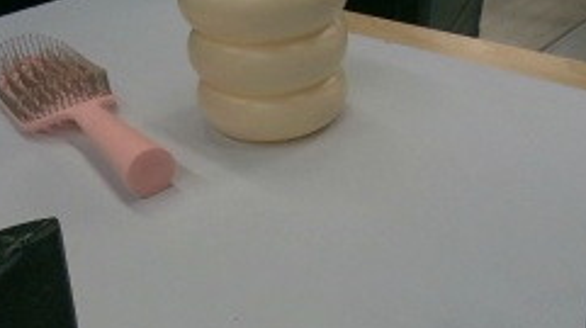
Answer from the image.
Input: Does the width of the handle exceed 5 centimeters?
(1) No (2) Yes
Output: 1
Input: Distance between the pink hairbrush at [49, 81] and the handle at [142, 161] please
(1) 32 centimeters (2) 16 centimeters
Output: 2
